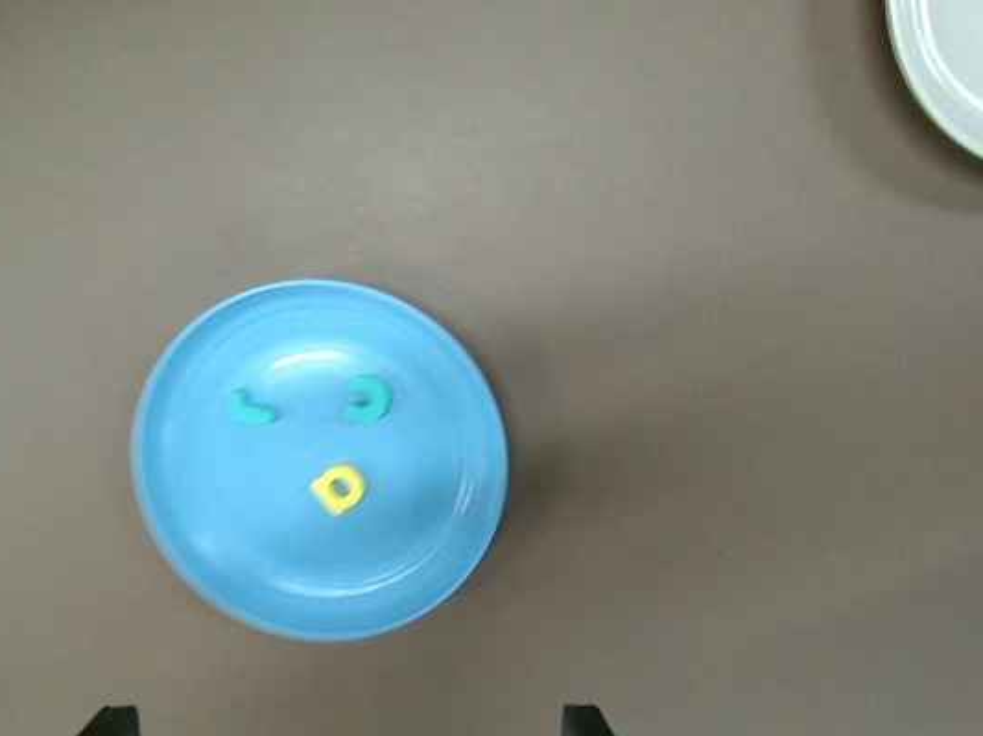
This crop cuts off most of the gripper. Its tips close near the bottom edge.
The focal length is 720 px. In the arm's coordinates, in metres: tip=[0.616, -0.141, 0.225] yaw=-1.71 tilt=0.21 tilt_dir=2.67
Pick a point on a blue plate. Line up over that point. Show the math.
Blue plate: pixel (321, 443)
Going straight down, the gripper lands at: (408, 444)
Error right in the image ~ -0.048 m
Error up in the image ~ 0.000 m
Image right, in the arm's axes = (cos(yaw), sin(yaw)) = (cos(-1.71), sin(-1.71)) = (-0.139, -0.990)
Image up, in the arm's axes = (-sin(yaw), cos(yaw)) = (0.990, -0.139)
Move = error right * image right + error up * image up = -0.048 * (-0.139, -0.990) + 0.000 * (0.990, -0.139) = (0.007, 0.048) m
New position = tip + move = (0.616, -0.141) + (0.007, 0.048) = (0.623, -0.093) m
Distance to move = sqrt(0.007**2 + 0.048**2) = 0.049 m
Lined up before moving (within 0.02 m)? 0.049 >= 0.02, so no
